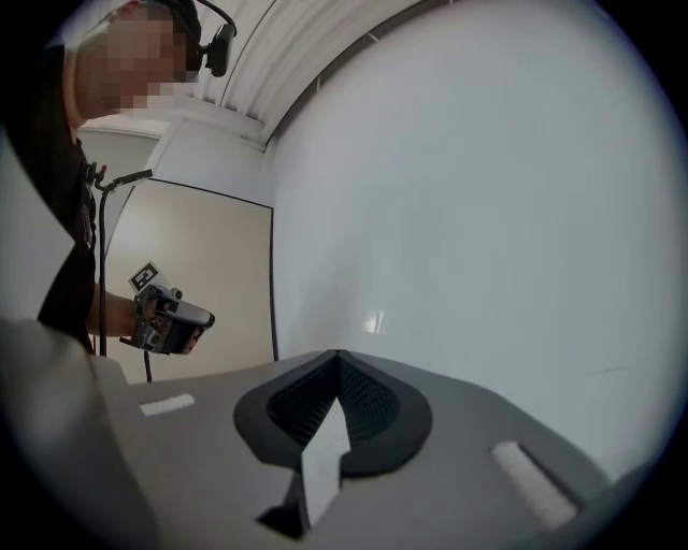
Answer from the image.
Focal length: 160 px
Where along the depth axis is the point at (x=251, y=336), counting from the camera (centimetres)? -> 73.0 centimetres
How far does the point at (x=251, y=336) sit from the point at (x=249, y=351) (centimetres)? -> 7.6 centimetres
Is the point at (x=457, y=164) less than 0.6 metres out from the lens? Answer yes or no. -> Yes
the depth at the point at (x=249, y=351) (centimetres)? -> 70.3 centimetres
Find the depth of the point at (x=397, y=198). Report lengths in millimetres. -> 395 millimetres
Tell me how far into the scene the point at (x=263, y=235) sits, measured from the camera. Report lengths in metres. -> 0.930 metres
